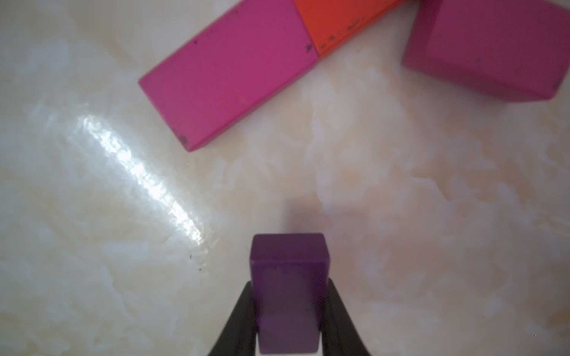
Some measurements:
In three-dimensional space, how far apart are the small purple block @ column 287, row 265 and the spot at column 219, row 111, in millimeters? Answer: approx. 58 mm
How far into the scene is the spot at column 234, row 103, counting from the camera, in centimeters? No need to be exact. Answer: approx. 8 cm
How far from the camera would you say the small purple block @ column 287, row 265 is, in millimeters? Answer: approx. 68 mm
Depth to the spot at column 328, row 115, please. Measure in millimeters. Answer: approx. 92 mm
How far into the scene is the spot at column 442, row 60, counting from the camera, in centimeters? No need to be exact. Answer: approx. 8 cm
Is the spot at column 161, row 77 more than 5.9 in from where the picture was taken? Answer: no
